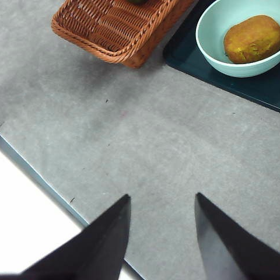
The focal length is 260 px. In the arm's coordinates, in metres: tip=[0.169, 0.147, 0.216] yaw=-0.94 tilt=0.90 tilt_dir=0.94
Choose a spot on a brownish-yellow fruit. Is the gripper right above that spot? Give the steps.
Brownish-yellow fruit: pixel (254, 39)
Where the gripper would land: (224, 244)
Gap right in the picture ≈ 0.065 m
Gap up in the picture ≈ 0.221 m
Picture right, in the arm's axes = (cos(yaw), sin(yaw)) = (cos(-0.94), sin(-0.94)) = (0.590, -0.808)
Picture up, in the arm's axes = (-sin(yaw), cos(yaw)) = (0.808, 0.590)
Move = gap right × picture right + gap up × picture up = 0.065 × (0.590, -0.808) + 0.221 × (0.808, 0.590) = (0.217, 0.078) m
Goal = tip + move = (0.169, 0.147) + (0.217, 0.078) = (0.386, 0.225) m
Length of the move = √(0.217² + 0.078²) = 0.231 m
Lined up (within 0.02 m)? 0.231 ≥ 0.02, so no
